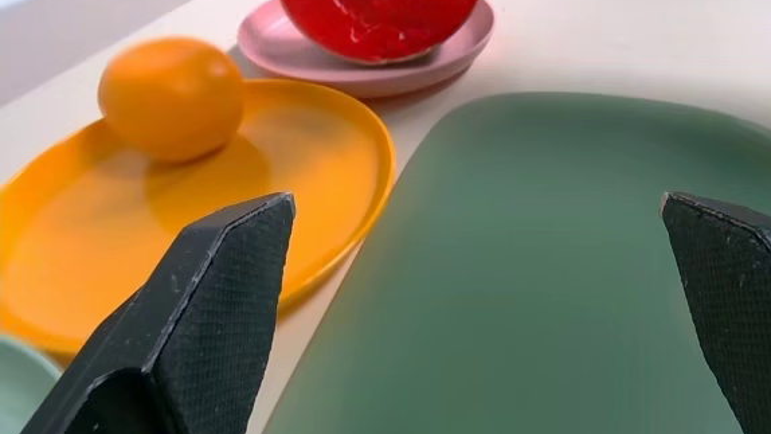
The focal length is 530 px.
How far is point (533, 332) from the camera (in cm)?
20.3
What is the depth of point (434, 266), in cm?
23.1
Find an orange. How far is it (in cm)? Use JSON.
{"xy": [171, 96], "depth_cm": 27.0}
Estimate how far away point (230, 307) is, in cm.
7.3
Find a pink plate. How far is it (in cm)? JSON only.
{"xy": [323, 63], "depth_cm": 38.5}
